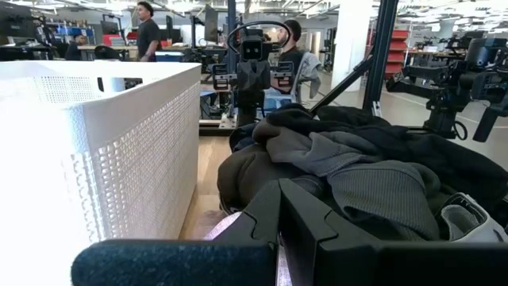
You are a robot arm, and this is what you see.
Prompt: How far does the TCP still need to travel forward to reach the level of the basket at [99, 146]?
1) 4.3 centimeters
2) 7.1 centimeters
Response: 1) 4.3 centimeters

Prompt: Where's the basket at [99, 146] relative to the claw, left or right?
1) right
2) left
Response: 2) left

